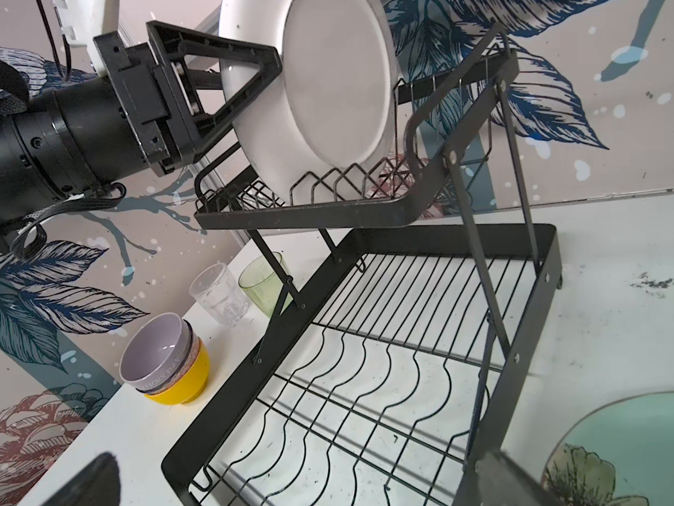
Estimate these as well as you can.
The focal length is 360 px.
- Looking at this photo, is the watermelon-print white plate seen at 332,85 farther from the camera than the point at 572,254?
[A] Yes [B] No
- [B] No
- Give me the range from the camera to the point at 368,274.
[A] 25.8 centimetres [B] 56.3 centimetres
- [B] 56.3 centimetres
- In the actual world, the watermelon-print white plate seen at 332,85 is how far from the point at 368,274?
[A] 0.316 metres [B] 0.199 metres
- [A] 0.316 metres
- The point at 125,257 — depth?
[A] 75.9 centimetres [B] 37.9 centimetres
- [A] 75.9 centimetres
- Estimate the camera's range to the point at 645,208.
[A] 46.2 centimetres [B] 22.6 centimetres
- [A] 46.2 centimetres
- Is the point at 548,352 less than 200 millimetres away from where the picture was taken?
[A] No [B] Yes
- [A] No
